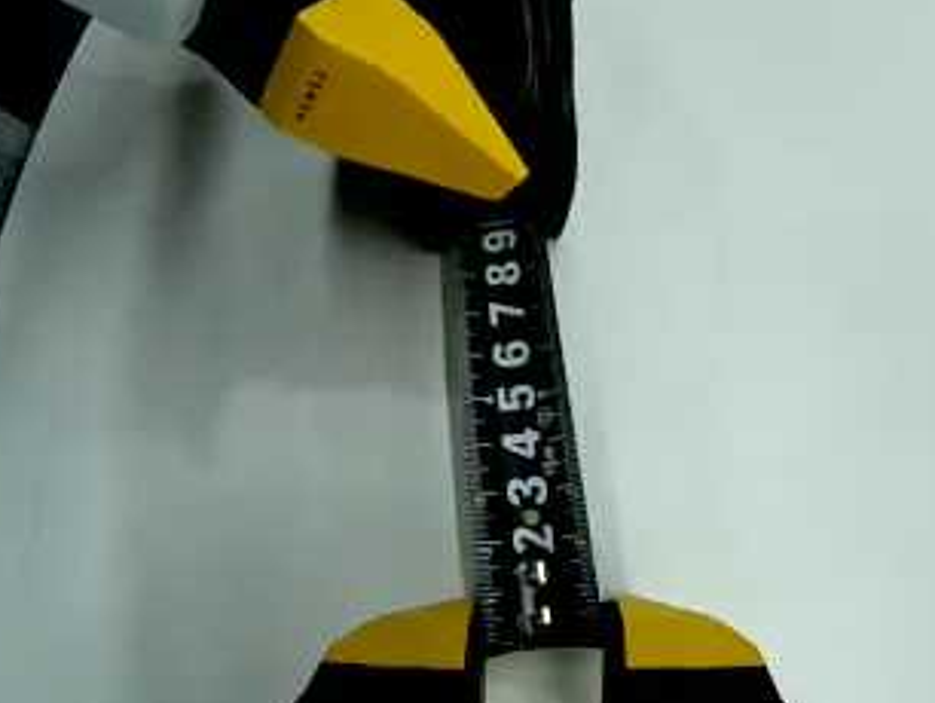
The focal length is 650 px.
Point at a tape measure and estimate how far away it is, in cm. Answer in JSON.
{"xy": [533, 579], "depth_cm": 10.8}
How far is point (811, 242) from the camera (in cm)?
16.5
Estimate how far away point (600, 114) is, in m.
0.190
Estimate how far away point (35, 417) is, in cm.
15.5
